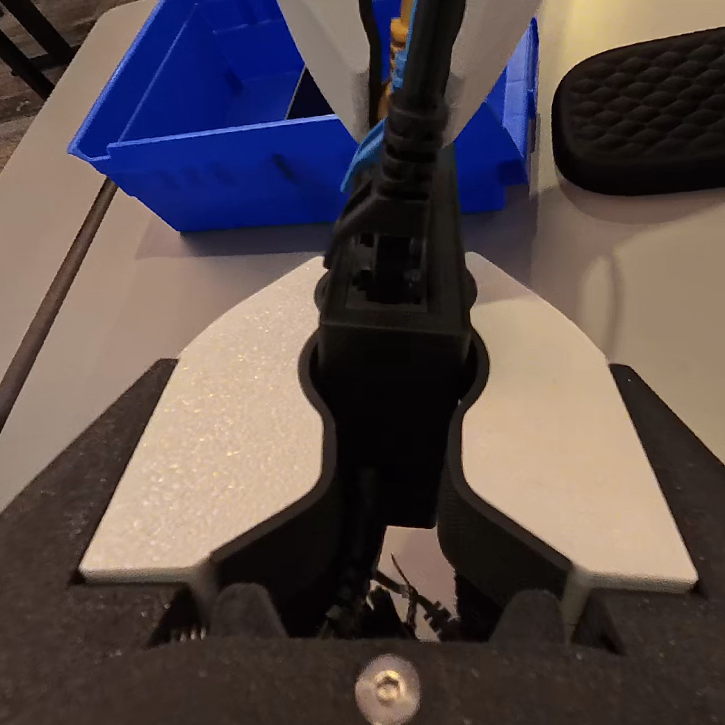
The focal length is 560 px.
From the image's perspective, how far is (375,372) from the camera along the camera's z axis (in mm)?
91

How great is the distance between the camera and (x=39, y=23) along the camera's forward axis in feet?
7.115

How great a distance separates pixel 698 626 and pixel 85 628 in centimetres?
6.3

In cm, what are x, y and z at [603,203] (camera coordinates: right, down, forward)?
(15.2, -10.2, 33.0)

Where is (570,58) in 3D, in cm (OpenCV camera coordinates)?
(16.1, -23.4, 39.2)

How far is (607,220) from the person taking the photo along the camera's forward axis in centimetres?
32.4

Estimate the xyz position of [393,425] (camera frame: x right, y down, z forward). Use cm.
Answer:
(0.6, 1.0, 9.8)

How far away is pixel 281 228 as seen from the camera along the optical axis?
1.373 feet

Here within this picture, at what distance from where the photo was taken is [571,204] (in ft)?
1.109

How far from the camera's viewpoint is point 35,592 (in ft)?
0.216

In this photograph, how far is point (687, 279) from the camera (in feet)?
0.957

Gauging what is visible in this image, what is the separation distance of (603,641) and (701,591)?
1.2 cm

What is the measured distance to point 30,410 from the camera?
1.391ft

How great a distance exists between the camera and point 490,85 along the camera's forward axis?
0.121m
